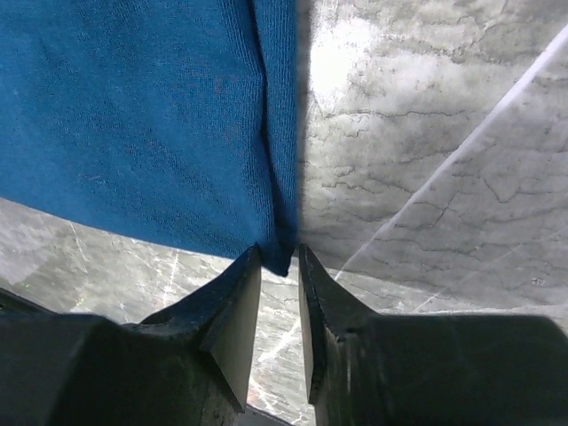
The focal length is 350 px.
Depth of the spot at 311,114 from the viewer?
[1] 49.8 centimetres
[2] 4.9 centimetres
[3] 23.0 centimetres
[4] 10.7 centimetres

[4]

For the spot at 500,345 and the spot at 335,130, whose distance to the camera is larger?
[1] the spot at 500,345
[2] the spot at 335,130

[2]

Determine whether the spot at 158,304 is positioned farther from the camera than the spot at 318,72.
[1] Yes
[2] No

[1]

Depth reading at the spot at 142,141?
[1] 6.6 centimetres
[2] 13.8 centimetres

[2]

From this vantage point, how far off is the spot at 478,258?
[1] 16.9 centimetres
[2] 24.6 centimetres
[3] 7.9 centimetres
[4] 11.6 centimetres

[4]

